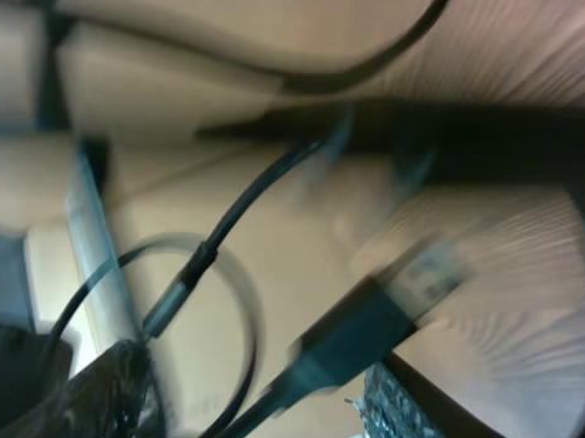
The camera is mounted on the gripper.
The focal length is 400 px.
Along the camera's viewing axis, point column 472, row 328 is 51.2 cm out.
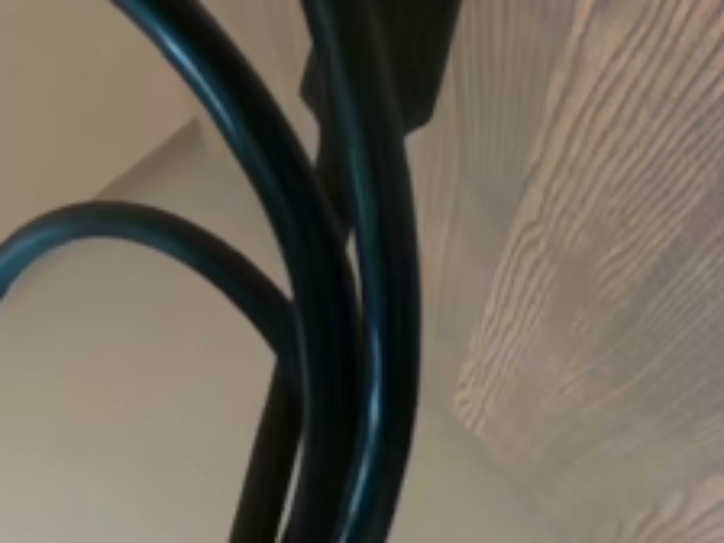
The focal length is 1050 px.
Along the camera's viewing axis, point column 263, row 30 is 67.2 cm out.
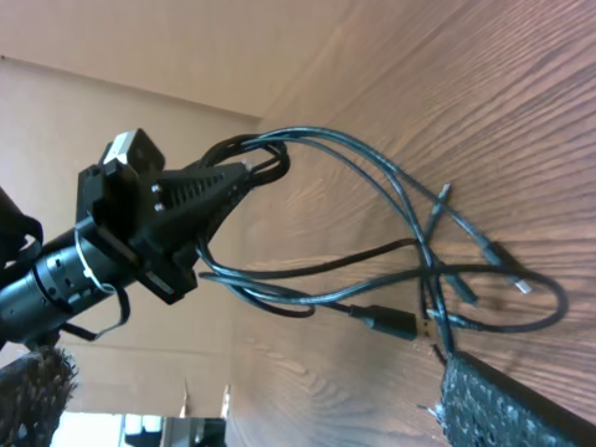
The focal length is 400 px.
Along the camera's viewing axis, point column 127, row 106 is 99.5 cm out.
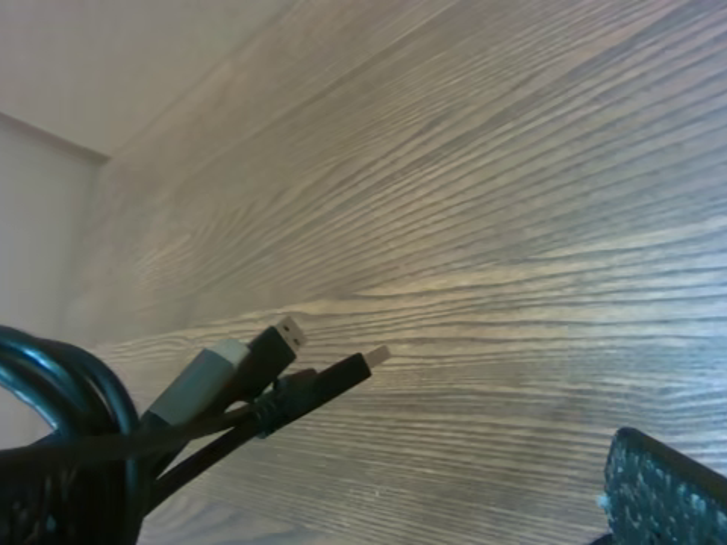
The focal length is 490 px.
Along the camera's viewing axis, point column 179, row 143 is 69.9 cm out.
